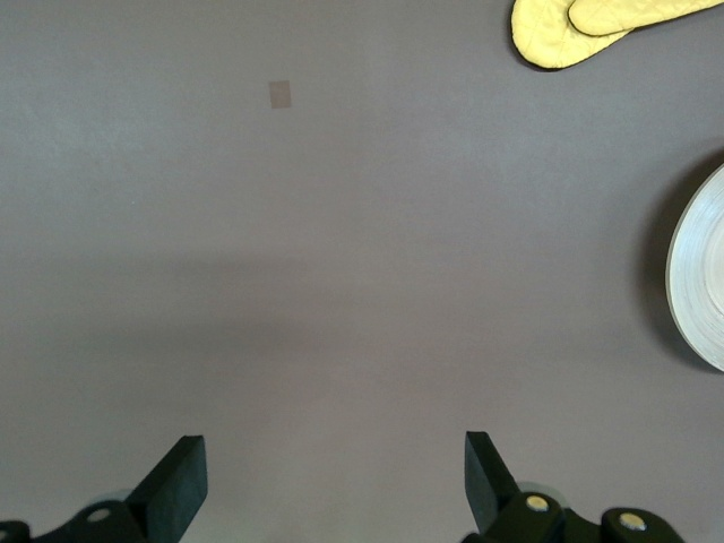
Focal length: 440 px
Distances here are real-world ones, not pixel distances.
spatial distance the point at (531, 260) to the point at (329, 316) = 260mm
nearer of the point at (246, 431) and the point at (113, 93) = The point at (113, 93)
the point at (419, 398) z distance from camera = 579mm
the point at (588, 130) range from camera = 509mm
